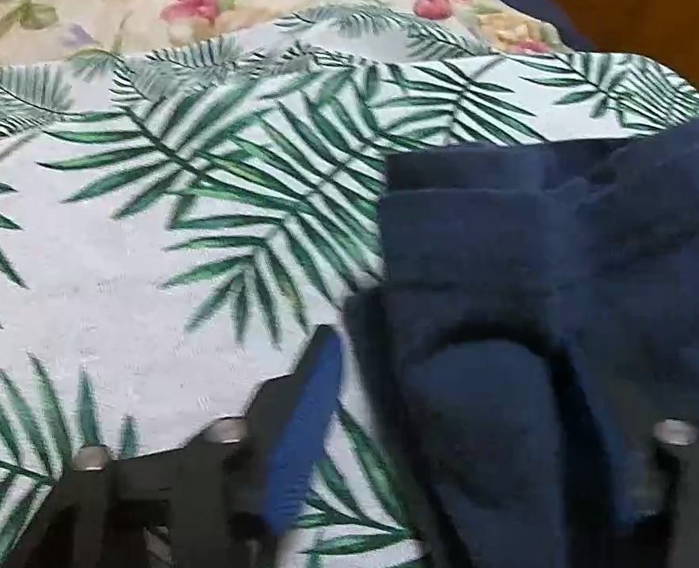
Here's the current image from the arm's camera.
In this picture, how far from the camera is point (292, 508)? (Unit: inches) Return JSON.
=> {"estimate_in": 3.3}
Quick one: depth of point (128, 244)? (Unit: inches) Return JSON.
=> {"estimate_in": 5.2}
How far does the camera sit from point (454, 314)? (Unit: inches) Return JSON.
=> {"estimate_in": 4.7}
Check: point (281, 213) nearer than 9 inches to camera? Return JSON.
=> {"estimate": true}
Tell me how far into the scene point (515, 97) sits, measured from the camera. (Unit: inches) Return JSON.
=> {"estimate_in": 7.5}
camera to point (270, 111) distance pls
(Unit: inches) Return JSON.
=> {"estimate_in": 6.3}
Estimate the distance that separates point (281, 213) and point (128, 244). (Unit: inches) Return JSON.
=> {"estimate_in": 1.9}
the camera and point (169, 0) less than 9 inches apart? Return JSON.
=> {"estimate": false}
